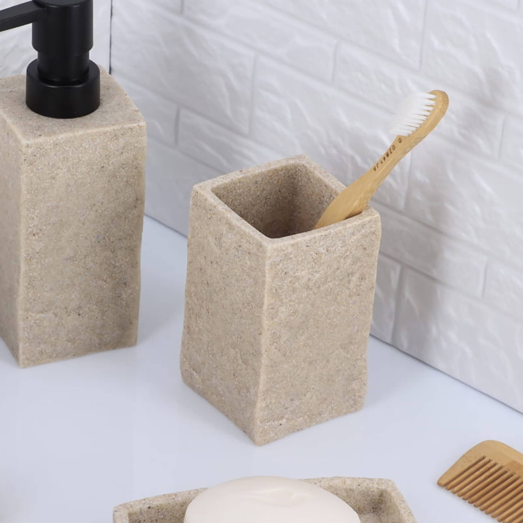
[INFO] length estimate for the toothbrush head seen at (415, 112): 3 cm.
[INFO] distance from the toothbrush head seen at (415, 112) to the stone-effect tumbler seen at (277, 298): 12 cm.
